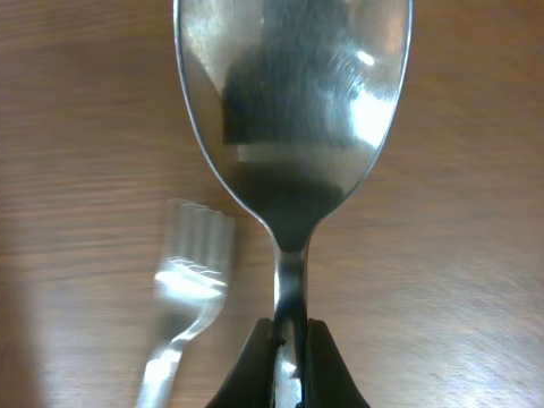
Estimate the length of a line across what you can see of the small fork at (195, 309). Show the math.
Actual size ≈ 3.0 cm
Edges: (156, 303), (218, 313)
Size in pixels = sqrt((218 - 156)^2 + (313 - 303)^2) = 63 px
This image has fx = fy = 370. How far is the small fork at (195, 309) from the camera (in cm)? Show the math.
Distance from the camera = focal length * actual size / size in pixels = 370 * 3.0 / 63 = 17.6 cm
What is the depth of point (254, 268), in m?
0.164
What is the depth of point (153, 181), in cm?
16.5
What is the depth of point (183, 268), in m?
0.168
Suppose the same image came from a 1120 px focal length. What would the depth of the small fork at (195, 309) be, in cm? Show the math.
Distance from the camera = focal length * actual size / size in pixels = 1120 * 3.0 / 63 = 53.3 cm
